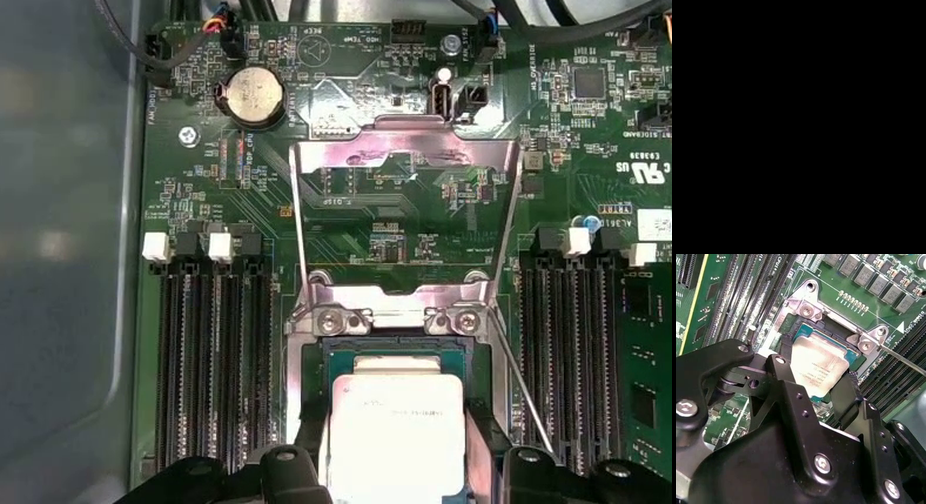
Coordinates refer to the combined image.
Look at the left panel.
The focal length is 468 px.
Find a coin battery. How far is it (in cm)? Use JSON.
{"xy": [252, 97], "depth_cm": 16.3}
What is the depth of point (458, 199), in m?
0.167
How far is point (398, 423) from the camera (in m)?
0.150
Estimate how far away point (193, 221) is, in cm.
16.3
